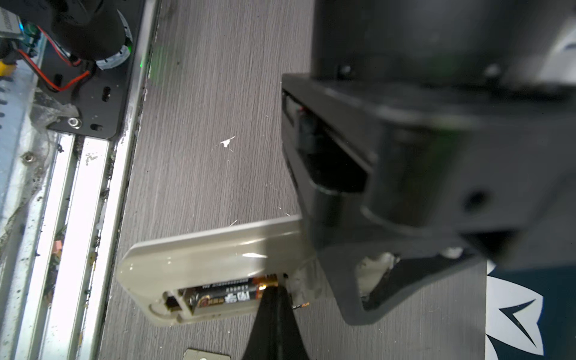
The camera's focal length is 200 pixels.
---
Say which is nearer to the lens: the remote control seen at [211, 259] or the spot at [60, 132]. remote control seen at [211, 259]
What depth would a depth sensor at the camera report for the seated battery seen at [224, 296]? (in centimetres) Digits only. 9
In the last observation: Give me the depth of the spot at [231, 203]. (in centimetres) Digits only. 27
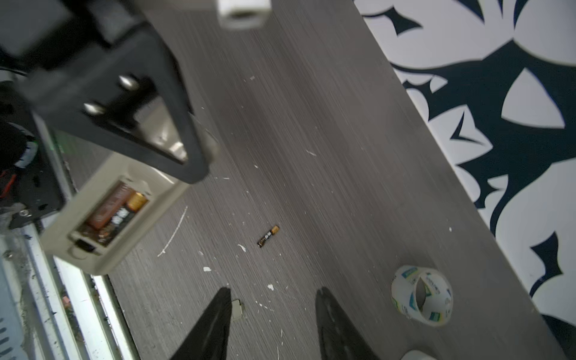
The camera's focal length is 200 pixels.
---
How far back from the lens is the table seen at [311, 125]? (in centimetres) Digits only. 42
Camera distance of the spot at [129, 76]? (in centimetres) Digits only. 10
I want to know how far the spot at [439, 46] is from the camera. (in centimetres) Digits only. 46
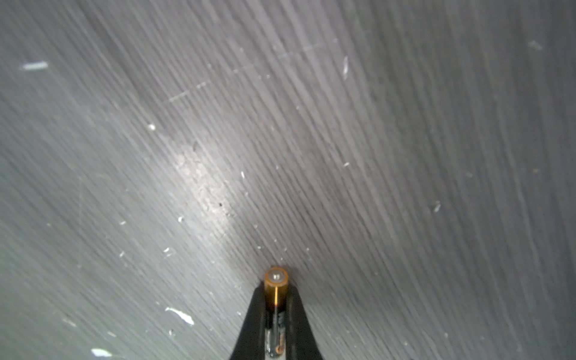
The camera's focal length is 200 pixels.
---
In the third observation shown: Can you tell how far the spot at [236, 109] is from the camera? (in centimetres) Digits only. 7
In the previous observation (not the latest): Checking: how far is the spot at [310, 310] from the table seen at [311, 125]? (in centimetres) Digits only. 32
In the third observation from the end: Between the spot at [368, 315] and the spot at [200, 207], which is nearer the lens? spot at [368, 315]
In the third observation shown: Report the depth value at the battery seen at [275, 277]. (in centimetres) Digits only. 9
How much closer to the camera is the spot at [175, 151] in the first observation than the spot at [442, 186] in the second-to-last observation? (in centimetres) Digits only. 23
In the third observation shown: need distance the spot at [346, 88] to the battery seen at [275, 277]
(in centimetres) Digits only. 8
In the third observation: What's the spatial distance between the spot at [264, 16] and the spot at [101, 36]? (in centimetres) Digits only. 5
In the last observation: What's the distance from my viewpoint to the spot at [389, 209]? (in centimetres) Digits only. 8
